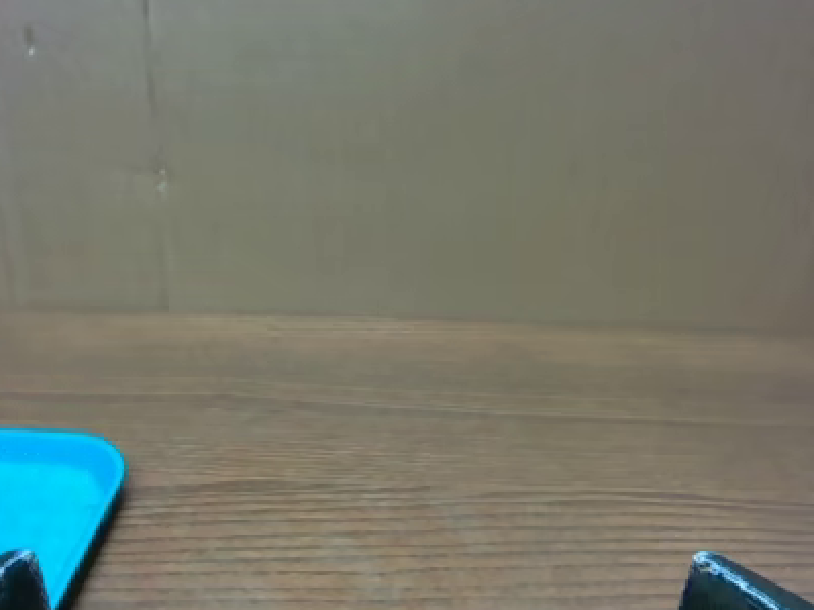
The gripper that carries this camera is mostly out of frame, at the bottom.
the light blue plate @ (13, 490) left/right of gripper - left
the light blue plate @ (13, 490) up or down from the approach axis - down
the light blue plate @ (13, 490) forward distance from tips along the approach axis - 242 millimetres
